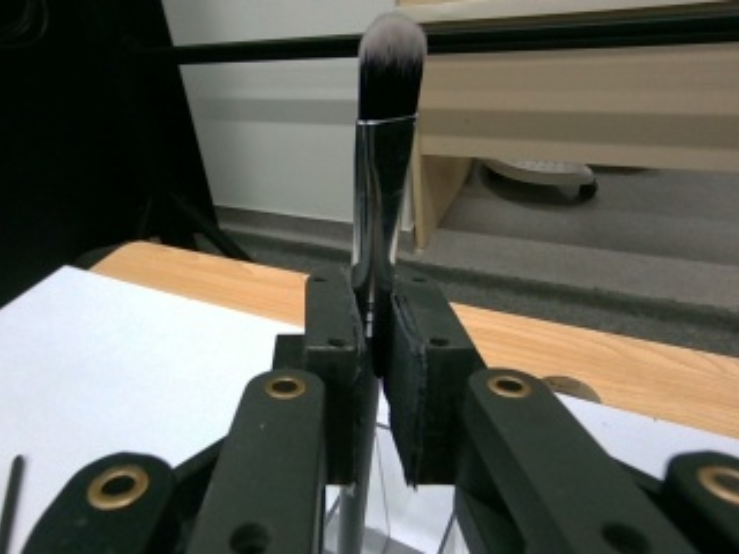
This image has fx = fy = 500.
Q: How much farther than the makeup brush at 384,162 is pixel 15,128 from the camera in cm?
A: 109cm farther.
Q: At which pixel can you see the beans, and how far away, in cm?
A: I can't tell, because I don't see any beans.
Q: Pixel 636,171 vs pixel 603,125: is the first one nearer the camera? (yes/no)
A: No.
